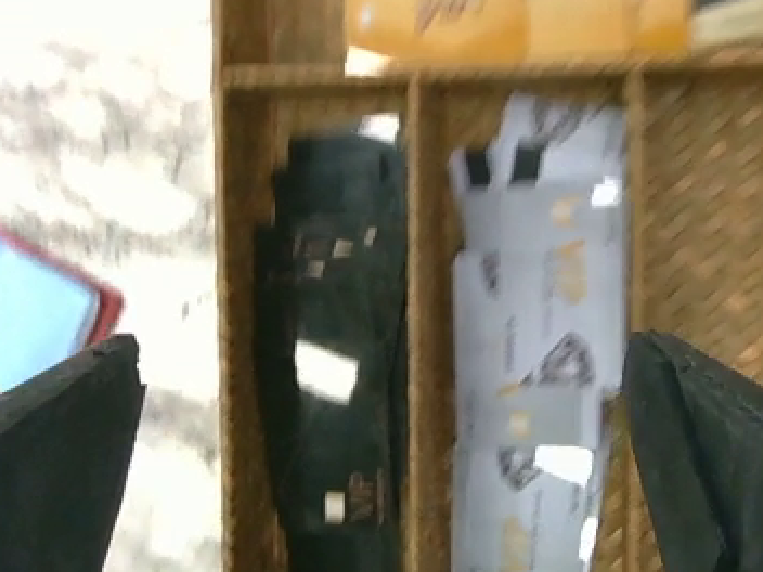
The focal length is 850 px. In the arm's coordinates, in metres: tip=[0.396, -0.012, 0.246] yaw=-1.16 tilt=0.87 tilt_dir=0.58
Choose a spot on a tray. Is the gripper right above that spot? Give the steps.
Tray: pixel (748, 133)
Where the gripper would land: (517, 278)
Gap right in the picture ≈ 0.100 m
Gap up in the picture ≈ 0.061 m
Picture right, in the arm's axes = (cos(yaw), sin(yaw)) = (cos(-1.16), sin(-1.16)) = (0.399, -0.917)
Picture up, in the arm's axes = (-sin(yaw), cos(yaw)) = (0.917, 0.399)
Move = gap right × picture right + gap up × picture up = 0.100 × (0.399, -0.917) + 0.061 × (0.917, 0.399) = (0.096, -0.067) m
Goal = tip + move = (0.396, -0.012) + (0.096, -0.067) = (0.492, -0.079) m
Length of the move = √(0.096² + (-0.067)²) = 0.117 m
Lined up (within 0.02 m)? 0.117 ≥ 0.02, so no
